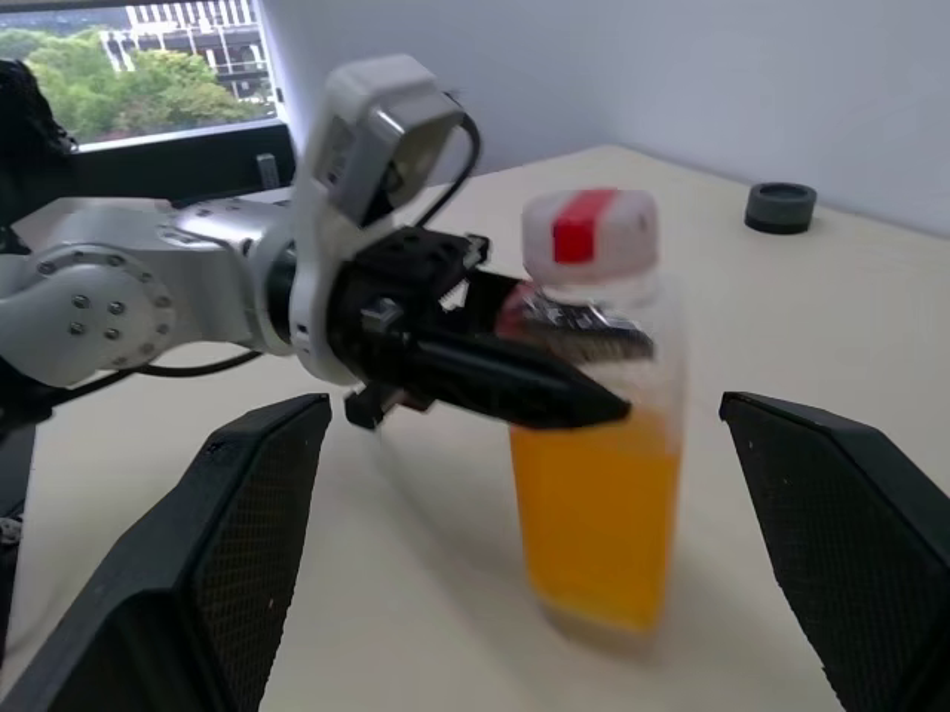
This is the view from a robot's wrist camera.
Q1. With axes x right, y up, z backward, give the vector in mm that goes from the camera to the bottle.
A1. (36, 14, -164)

